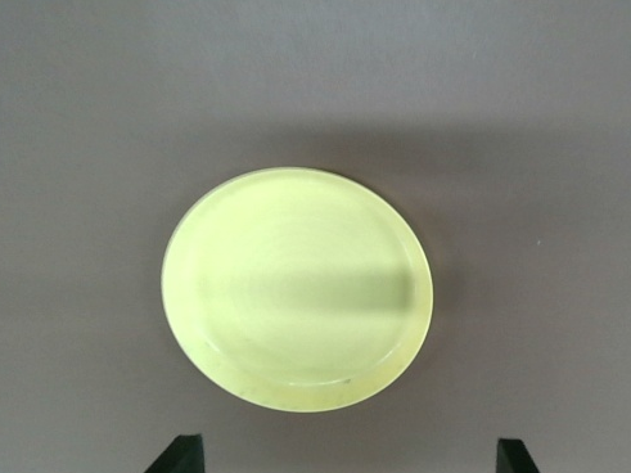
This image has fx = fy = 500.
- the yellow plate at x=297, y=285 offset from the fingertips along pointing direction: 19.1 centimetres.
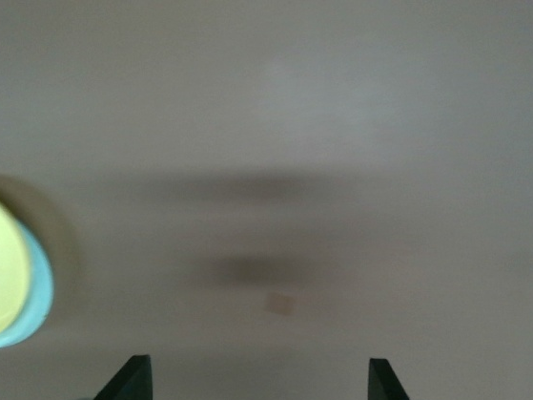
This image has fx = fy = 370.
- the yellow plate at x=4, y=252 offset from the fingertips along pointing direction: 22.2 centimetres.
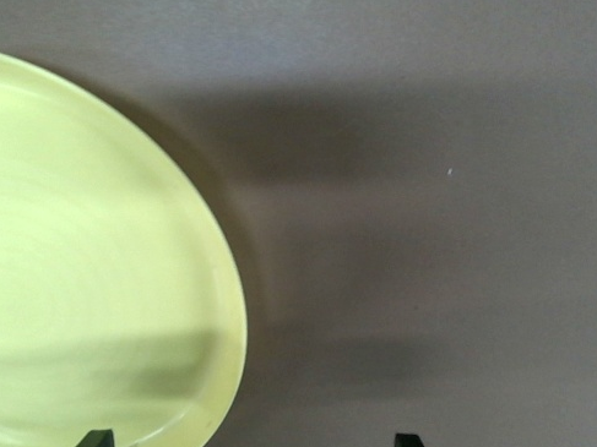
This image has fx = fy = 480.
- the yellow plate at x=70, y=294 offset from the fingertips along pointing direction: 2.3 centimetres.
